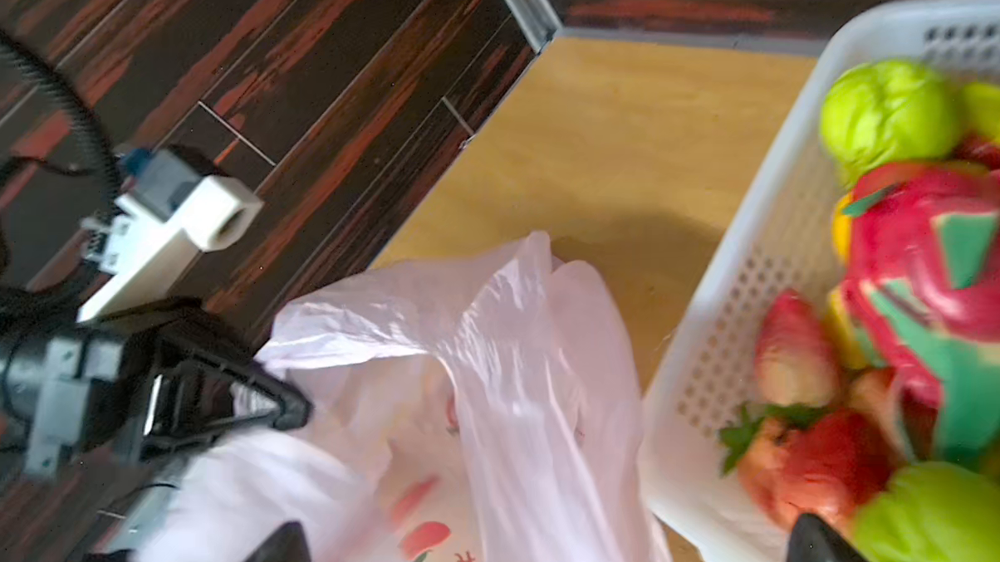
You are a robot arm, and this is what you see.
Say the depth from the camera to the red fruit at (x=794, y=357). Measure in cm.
~30.9 centimetres
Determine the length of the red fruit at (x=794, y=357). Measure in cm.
~6.1 centimetres
